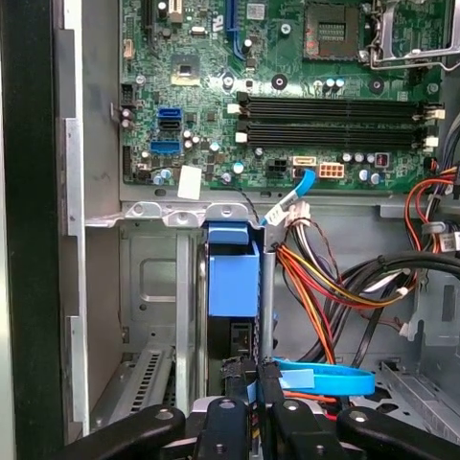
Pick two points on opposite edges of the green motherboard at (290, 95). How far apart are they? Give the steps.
Real span ~ 24.5 cm
Edge pixels: (121, 95), (438, 95)
Span in pixels = 438 - 121 = 317 px
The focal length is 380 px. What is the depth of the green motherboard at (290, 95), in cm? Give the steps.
Distance = focal length * real span / span in pixels = 380 * 24.5 / 317 = 29.4 cm
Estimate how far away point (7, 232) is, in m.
0.14
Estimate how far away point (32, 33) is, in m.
0.13
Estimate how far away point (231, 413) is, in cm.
10.5
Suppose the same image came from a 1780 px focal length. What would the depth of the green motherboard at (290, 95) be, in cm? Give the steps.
Distance = focal length * real span / span in pixels = 1780 * 24.5 / 317 = 137.6 cm
